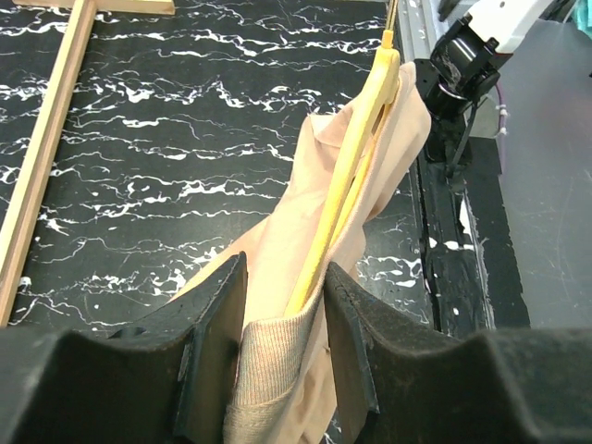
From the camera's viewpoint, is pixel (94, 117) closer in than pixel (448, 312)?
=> no
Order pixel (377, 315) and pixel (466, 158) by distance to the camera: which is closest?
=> pixel (377, 315)
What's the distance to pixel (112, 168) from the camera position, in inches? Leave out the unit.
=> 20.1
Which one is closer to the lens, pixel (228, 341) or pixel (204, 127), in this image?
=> pixel (228, 341)
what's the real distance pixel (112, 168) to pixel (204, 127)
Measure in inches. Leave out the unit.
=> 5.7
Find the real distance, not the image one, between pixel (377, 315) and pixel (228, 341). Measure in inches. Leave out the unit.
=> 1.7
